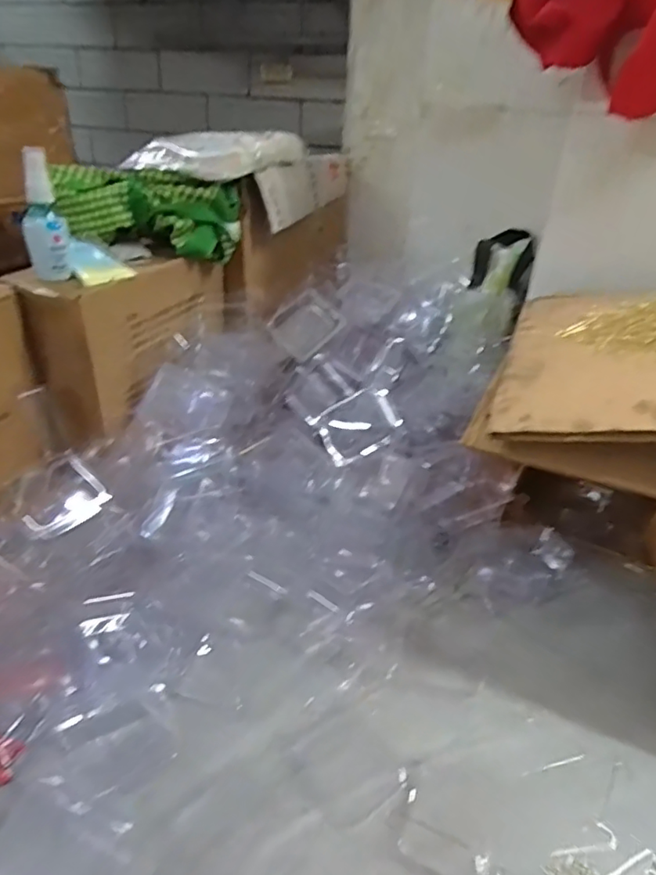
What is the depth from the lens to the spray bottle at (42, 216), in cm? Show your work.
Edges: (24, 147), (63, 281)
True size parallel to the image plane ~ 13.4 cm
Size in pixels = sqrt((63 - 24)**2 + (281 - 147)**2) = 140 px
Focal length ~ 550 px
Distance from the camera = focal length * true size / size in pixels = 550 * 13.4 / 140 = 52.6 cm
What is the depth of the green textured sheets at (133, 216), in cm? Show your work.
Edges: (54, 195), (239, 225)
True size parallel to the image plane ~ 22.5 cm
Size in pixels = sqrt((239 - 54)**2 + (225 - 195)**2) = 187 px
Distance from the camera = focal length * true size / size in pixels = 550 * 22.5 / 187 = 66.2 cm
